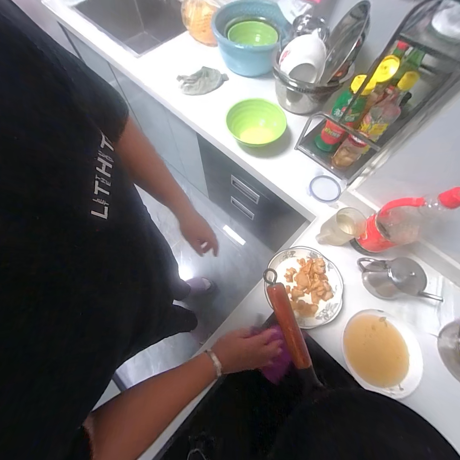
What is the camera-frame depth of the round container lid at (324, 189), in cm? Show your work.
Opposite edges: (308, 188), (341, 188)
Physical size across the view: about 10.6 cm
Size in pixels = 341 - 308 = 33 px
Focal length: about 200 px
Distance from the camera = focal length * physical size / size in pixels = 200 * 10.6 / 33 = 64.2 cm
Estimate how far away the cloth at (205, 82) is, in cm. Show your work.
Opposite edges: (180, 90), (225, 74)
Physical size across the view: about 19.6 cm
Size in pixels = sqrt((225 - 180)^2 + (90 - 74)^2) = 48 px
Distance from the camera = focal length * physical size / size in pixels = 200 * 19.6 / 48 = 81.7 cm
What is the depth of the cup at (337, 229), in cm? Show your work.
Opposite edges: (319, 244), (359, 211)
Physical size across the view: about 14.2 cm
Size in pixels = sqrt((359 - 319)^2 + (244 - 211)^2) = 52 px
Distance from the camera = focal length * physical size / size in pixels = 200 * 14.2 / 52 = 54.6 cm
